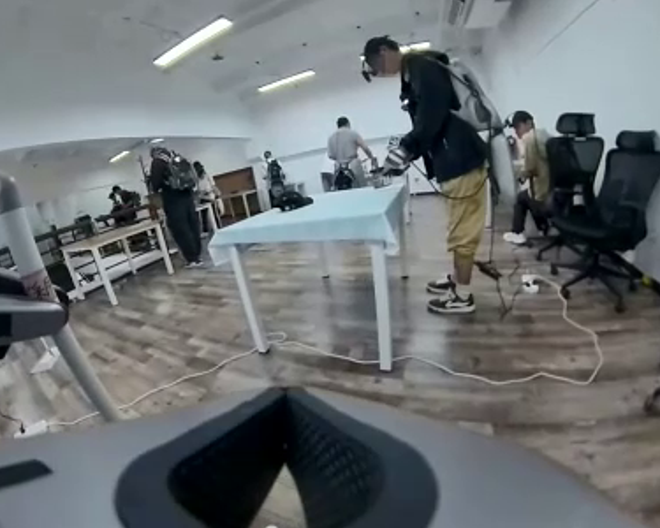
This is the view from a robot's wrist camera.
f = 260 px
How far away from the viewer does the surface at 277,81 sit? Reply in plain English. -> Looks like 4.47 m.
Work out how far the surface at 393,110 is from the camera's viewpoint. Reply in plain English. -> Roughly 5.02 m.
What is the distance between the camera and the surface at 296,317? Reply in plain English. -> It's roughly 1.83 m from the lens.
How far is the surface at 335,268 from me, looking through this camera? Reply in plain English. -> It's roughly 2.63 m from the lens.
Find the distance between the surface at 301,307 and the camera. Reply in plain English. -> 1.97 m or so.
Say which is more distant from the camera: the surface at 330,111 or the surface at 240,271. Reply in plain English. -> That's the surface at 330,111.
Kindly provide the distance between the surface at 335,268 and the surface at 277,81. Reply in plain English. -> Close to 4.18 m.
If I drew a straight line from the surface at 240,271 to the surface at 296,317, how long would it be? Reply in plain English. -> About 0.67 m.
